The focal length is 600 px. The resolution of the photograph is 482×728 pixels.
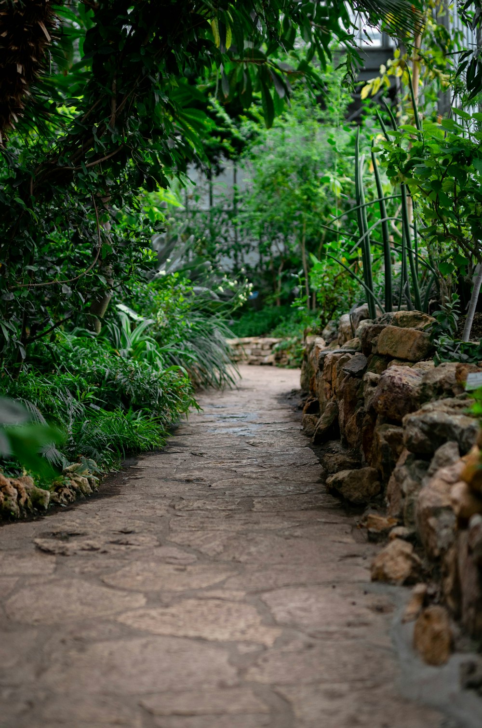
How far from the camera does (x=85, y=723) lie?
4.25 feet

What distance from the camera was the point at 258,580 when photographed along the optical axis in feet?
6.49

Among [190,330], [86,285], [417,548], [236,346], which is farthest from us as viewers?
[236,346]

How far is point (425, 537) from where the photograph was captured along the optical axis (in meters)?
1.81

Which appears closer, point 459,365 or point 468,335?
point 459,365

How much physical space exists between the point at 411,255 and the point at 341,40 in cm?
136

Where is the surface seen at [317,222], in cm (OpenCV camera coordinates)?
(130, -241, 1018)

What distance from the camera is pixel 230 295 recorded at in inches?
445

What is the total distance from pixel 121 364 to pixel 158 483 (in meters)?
1.57

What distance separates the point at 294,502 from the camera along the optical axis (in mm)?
2828

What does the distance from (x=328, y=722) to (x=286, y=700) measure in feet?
0.39

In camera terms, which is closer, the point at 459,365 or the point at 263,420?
the point at 459,365

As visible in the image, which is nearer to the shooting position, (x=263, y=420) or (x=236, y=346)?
(x=263, y=420)

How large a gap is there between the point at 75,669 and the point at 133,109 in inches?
112

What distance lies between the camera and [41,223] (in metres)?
3.35

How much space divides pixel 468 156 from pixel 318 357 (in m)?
2.44

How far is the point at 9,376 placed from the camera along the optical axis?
3564mm

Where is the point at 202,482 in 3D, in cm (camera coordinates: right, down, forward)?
(-21, 64, 326)

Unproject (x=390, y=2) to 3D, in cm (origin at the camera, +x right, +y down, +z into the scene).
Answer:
(77, -186, 308)

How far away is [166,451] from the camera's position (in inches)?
160

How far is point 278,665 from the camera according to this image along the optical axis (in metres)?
1.50

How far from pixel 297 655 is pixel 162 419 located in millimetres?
3166

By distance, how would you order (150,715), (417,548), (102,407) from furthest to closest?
(102,407), (417,548), (150,715)
